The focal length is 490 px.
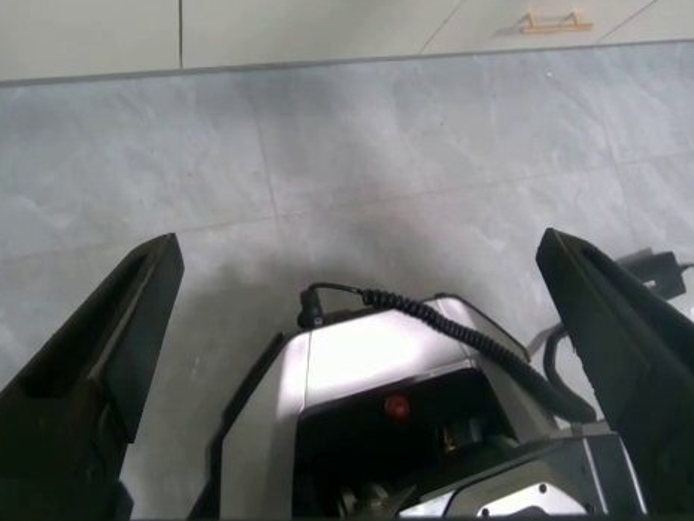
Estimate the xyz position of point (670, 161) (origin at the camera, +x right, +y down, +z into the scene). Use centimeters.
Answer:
(75.7, -23.1, 115.9)

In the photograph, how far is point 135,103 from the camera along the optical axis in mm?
774

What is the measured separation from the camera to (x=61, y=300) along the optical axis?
69.7 centimetres

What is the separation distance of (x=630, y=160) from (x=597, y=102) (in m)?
0.15

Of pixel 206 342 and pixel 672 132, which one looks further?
pixel 672 132

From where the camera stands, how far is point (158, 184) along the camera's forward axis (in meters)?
0.77

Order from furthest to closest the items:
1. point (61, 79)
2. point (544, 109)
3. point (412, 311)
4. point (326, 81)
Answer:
point (544, 109)
point (326, 81)
point (61, 79)
point (412, 311)

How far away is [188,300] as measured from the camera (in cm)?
75.7

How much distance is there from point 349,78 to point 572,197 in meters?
0.53

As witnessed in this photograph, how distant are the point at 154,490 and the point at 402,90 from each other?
2.678 ft

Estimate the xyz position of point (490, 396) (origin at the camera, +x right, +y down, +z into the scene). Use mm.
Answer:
(188, 181, 646)

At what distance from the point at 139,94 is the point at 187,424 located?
0.54 m

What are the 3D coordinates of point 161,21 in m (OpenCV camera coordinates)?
(-0.231, -0.297, 0.593)

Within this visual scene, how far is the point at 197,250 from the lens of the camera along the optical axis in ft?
2.54

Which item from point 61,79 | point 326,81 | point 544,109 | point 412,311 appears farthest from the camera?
point 544,109

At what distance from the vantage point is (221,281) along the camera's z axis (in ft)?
2.56

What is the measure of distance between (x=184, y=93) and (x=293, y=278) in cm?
36.1

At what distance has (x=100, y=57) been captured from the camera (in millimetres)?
628

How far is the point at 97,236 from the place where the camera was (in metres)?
0.73

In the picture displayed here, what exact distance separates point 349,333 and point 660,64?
113.8cm

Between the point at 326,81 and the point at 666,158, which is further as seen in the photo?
the point at 666,158

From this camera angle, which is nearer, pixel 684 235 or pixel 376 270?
pixel 376 270

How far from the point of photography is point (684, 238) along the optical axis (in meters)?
1.12
